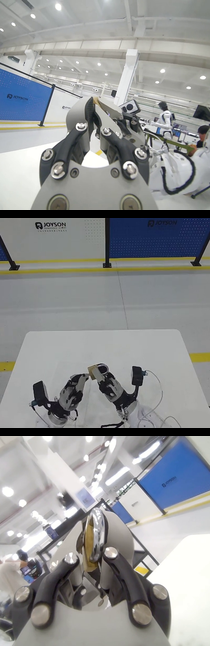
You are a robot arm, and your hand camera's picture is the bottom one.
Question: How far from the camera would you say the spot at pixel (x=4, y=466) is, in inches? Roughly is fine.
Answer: 123

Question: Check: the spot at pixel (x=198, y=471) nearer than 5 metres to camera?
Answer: yes

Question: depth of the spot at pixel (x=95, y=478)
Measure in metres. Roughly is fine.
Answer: 6.28

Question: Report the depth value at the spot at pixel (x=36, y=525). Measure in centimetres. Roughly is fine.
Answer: 632

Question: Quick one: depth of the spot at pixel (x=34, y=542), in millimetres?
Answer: 6429

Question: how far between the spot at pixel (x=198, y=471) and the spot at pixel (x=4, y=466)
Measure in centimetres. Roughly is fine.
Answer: 444

